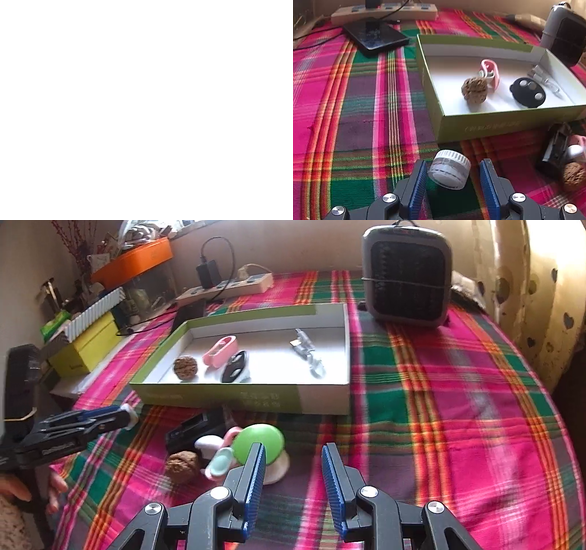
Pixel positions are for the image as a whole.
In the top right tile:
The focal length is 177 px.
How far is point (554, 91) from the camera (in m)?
0.24
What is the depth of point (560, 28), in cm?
27.5
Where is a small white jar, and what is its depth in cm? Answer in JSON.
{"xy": [449, 169], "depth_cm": 11.2}
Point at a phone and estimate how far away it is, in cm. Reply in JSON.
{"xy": [376, 38], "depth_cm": 24.4}
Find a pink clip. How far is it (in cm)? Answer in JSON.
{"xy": [491, 70], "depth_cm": 22.5}
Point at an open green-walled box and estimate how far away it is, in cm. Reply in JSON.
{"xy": [510, 122], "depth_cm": 15.6}
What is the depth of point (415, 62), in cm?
22.5
